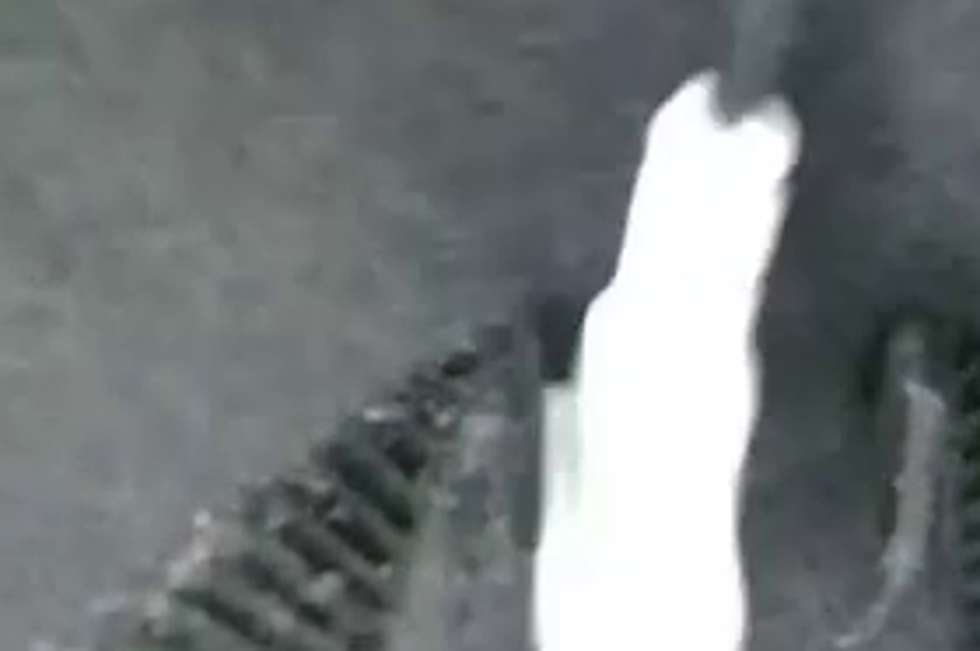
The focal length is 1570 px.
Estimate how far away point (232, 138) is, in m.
0.11
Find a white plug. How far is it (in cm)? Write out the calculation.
Location: (645, 439)
Edge pixels: (548, 398), (754, 420)
Span in pixels = sqrt((754 - 548)**2 + (420 - 398)**2) = 207 px
Actual span ~ 1.6 cm
Depth = focal length * actual span / span in pixels = 1570 * 1.6 / 207 = 12.1 cm
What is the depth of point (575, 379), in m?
0.12
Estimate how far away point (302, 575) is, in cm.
9.7
